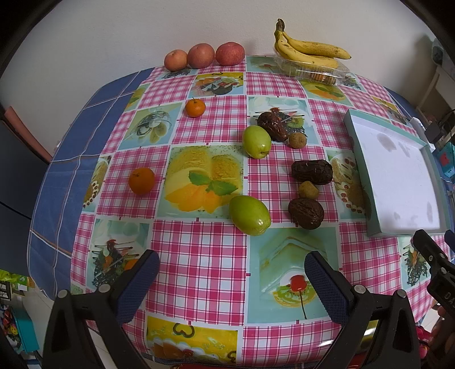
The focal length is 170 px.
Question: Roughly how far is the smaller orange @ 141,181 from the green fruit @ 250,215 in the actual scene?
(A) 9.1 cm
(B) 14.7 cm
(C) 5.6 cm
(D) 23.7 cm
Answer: (B)

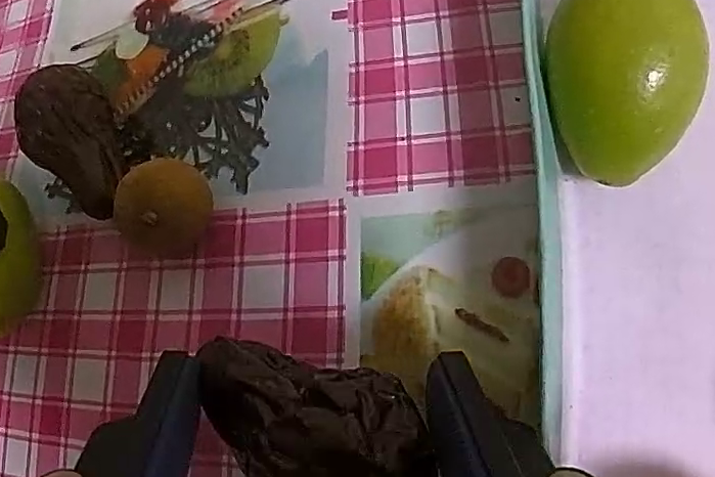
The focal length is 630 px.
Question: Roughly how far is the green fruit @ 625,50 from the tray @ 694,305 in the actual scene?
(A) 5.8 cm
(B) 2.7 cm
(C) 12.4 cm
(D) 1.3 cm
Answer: (A)

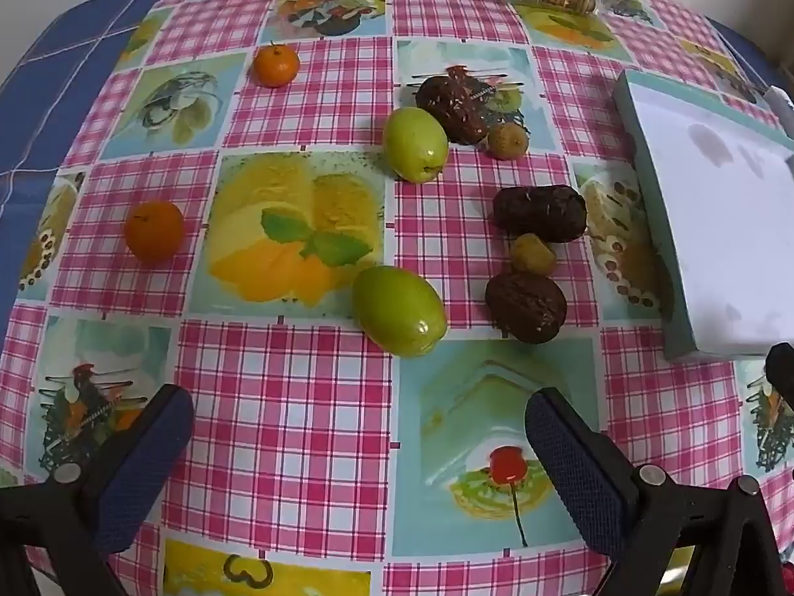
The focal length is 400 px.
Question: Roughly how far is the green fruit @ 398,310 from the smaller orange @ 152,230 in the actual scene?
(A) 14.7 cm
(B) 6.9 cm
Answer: (A)

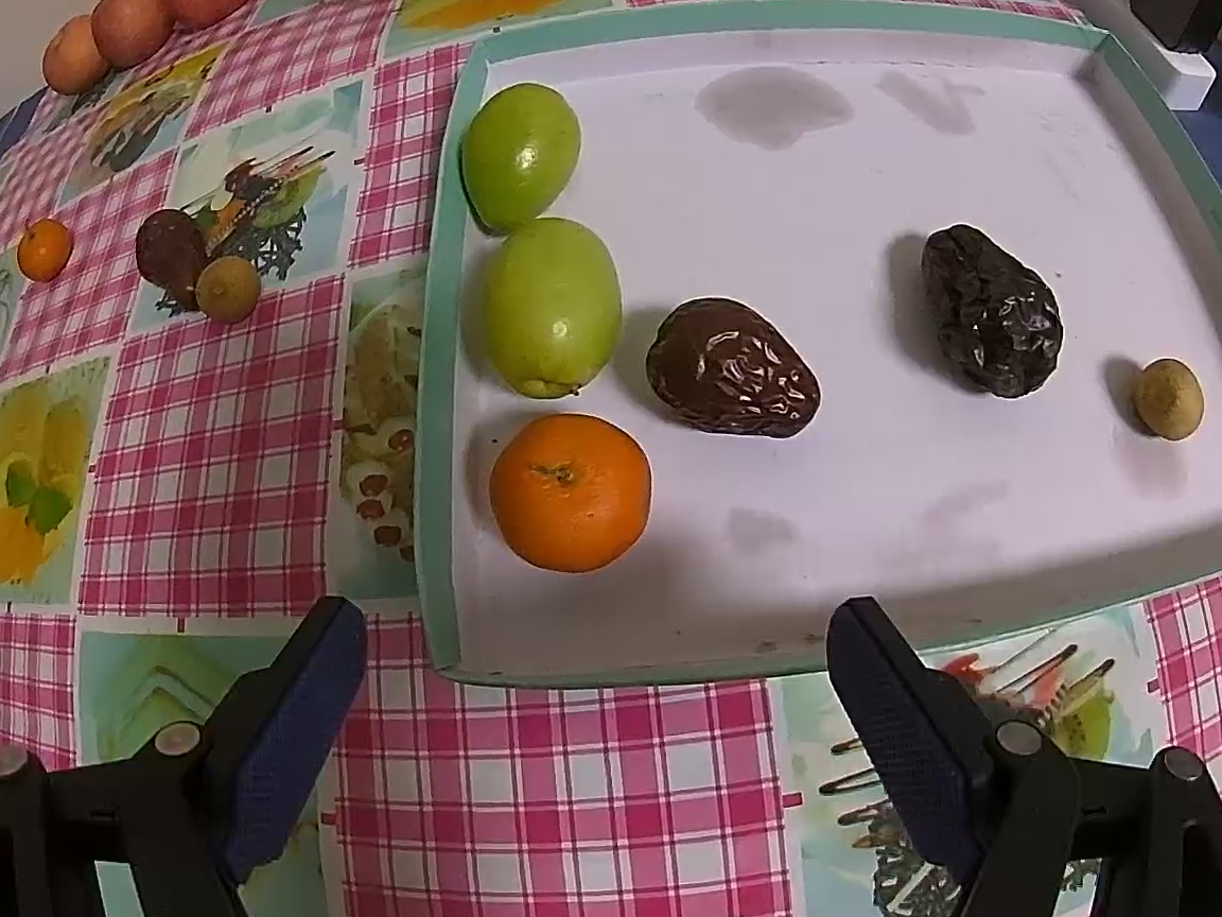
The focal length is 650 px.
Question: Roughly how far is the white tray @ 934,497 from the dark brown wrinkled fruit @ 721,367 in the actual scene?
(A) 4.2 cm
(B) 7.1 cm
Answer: (B)

